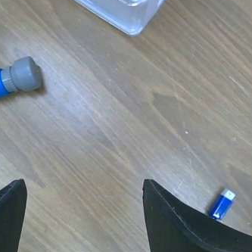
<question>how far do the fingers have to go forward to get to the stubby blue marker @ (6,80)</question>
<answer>The stubby blue marker @ (6,80): 0.158 m.</answer>
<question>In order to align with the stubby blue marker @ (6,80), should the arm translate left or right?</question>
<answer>Left, as far as I can tell.</answer>
